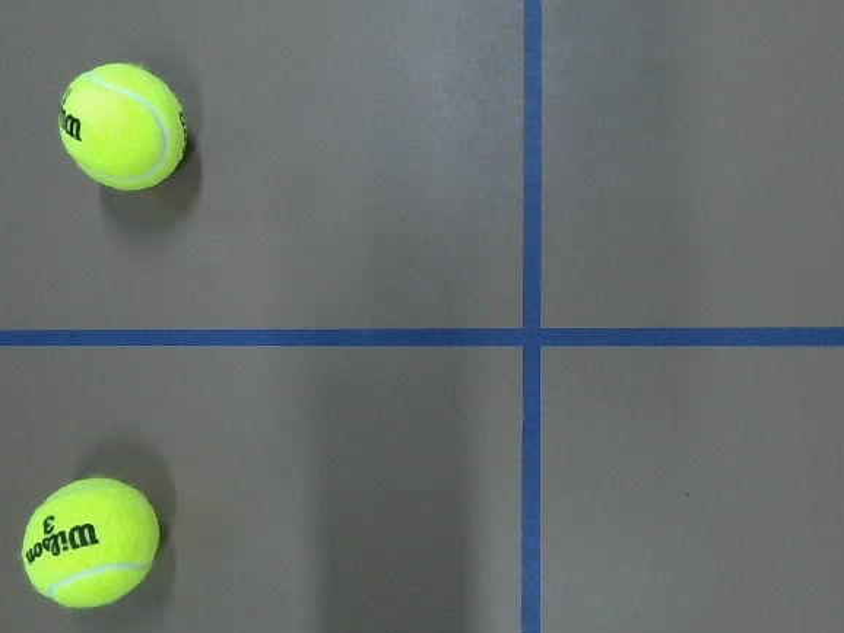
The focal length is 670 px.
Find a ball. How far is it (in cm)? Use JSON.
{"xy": [92, 536], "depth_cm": 34.6}
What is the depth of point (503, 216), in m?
0.386
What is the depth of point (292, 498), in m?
0.393
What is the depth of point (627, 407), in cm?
36.8
